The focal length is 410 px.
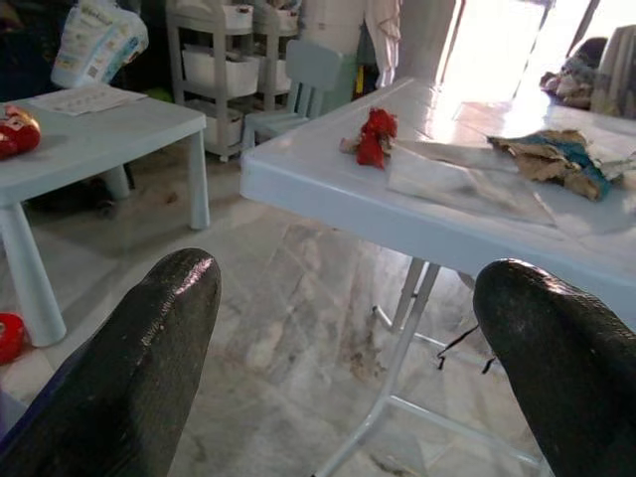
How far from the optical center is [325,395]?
1019 mm

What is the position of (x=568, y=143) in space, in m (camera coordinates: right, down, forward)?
(0.309, -0.116, 0.498)

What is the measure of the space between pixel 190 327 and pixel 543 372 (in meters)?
0.07

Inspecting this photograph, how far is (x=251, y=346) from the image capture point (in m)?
1.11

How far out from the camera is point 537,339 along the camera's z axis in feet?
0.26

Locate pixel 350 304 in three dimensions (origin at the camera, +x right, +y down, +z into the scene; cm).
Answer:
(9.9, 21.8, 130.5)

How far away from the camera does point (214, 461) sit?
0.85 metres

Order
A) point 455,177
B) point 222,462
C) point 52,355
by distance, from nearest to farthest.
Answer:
point 455,177 → point 222,462 → point 52,355

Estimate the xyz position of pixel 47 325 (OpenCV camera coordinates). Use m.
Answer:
(-0.680, 0.221, 1.006)

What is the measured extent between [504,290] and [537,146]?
45.1 cm

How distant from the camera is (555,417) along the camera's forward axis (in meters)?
0.07

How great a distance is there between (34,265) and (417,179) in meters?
0.94

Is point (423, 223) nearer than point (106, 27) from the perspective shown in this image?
Yes

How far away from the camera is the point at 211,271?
0.315ft

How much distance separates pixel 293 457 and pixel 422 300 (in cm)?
44.6

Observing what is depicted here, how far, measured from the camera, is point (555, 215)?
1.245 ft

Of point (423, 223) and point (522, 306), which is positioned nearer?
point (522, 306)

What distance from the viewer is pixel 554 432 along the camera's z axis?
75mm

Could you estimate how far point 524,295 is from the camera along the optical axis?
0.09 m

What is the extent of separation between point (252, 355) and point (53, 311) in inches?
20.08

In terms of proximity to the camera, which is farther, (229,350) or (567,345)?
(229,350)

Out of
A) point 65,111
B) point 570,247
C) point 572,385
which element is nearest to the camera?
point 572,385

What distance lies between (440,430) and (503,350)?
3.348ft
